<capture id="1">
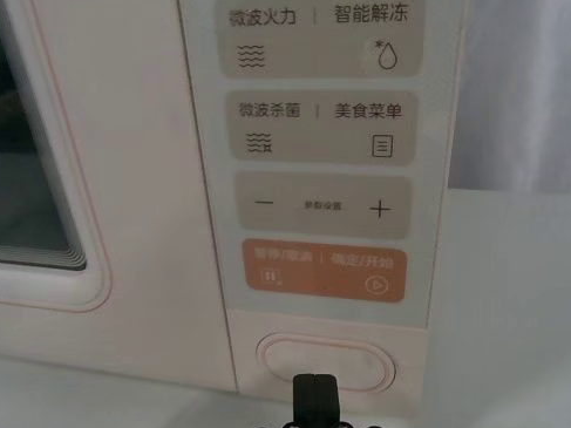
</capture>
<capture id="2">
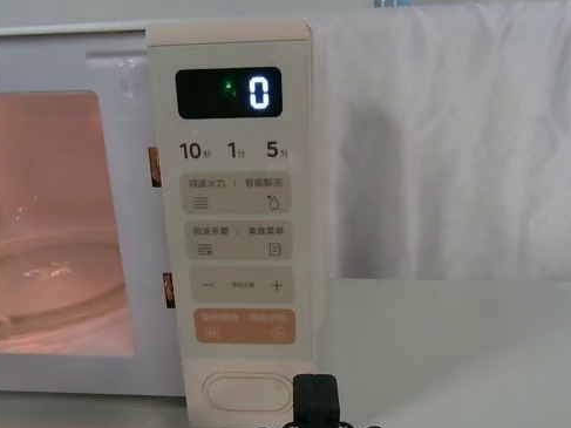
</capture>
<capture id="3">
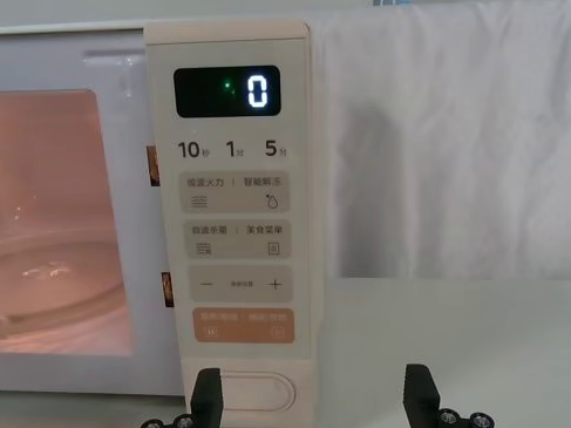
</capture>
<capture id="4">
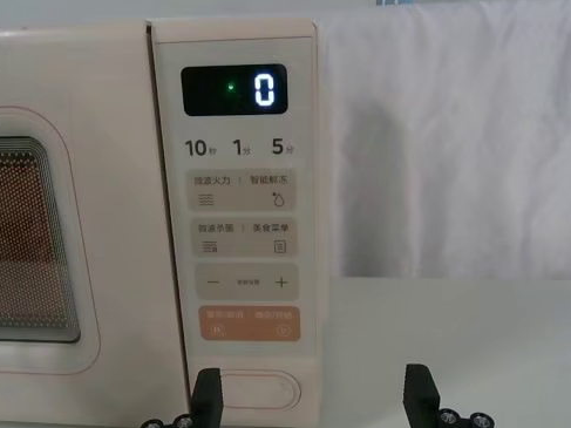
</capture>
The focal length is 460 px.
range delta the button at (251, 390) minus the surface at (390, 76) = -252 mm.
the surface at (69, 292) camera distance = 279 mm.
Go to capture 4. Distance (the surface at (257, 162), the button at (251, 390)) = 142 mm.
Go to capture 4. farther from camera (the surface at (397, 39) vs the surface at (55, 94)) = The surface at (397, 39).
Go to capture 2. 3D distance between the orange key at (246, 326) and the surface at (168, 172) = 98 mm.
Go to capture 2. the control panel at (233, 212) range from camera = 249 mm.
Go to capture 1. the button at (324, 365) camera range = 190 mm.
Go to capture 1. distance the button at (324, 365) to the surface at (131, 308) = 87 mm.
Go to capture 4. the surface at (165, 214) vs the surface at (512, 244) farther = The surface at (512, 244).
